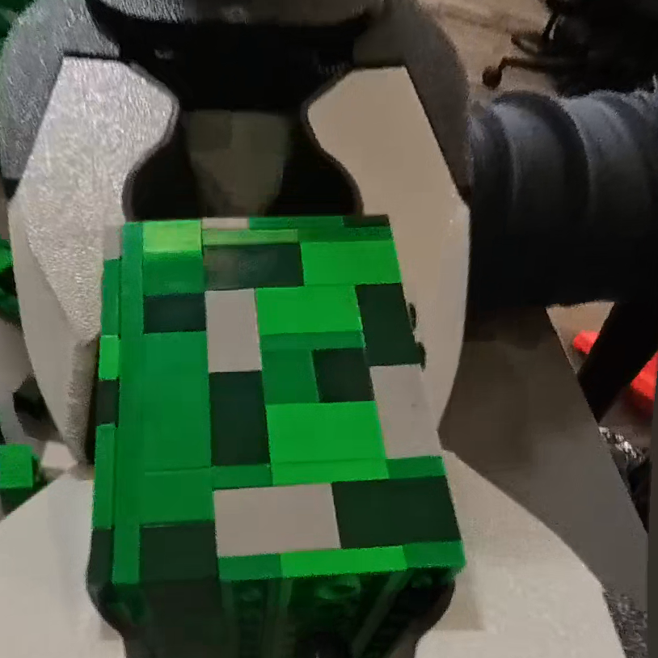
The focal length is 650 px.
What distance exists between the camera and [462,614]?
0.267 feet

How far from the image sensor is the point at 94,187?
136 millimetres

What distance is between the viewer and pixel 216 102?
17.9cm

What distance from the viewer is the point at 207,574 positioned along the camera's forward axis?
0.245ft

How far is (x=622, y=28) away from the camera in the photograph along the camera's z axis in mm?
2546

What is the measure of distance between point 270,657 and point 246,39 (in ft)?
0.449

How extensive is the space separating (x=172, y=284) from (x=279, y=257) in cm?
1.8

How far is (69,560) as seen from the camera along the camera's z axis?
0.284ft

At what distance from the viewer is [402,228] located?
0.140m

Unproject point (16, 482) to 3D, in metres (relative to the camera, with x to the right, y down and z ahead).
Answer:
(-0.091, 0.044, 0.176)

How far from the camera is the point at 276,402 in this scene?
0.304ft

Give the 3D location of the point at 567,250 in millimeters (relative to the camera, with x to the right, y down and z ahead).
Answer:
(104, -29, 322)

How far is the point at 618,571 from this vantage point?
23.5cm

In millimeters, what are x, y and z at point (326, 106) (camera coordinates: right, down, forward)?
(-2, -45, 159)
